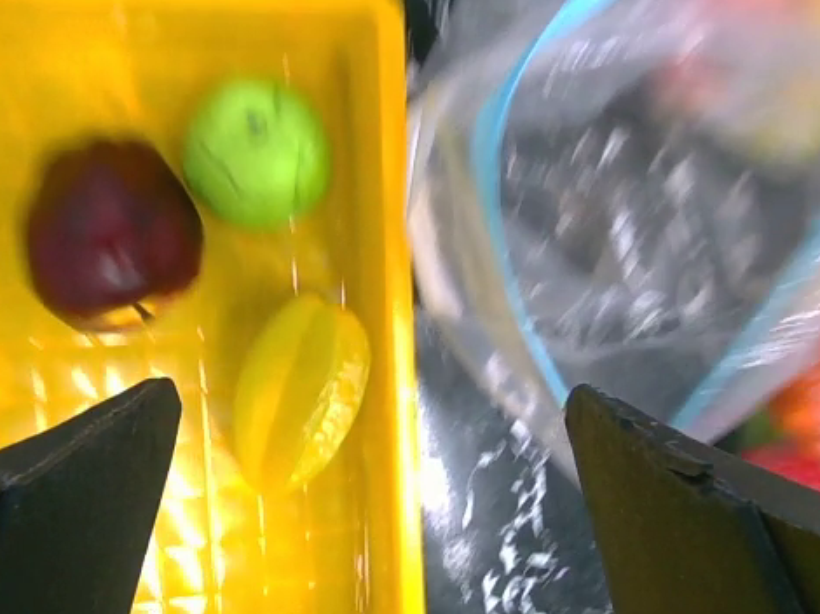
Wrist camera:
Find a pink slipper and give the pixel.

There isn't a pink slipper in this view.

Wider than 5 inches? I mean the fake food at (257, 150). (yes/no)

no

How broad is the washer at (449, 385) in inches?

This image doesn't seem to have a washer in it.

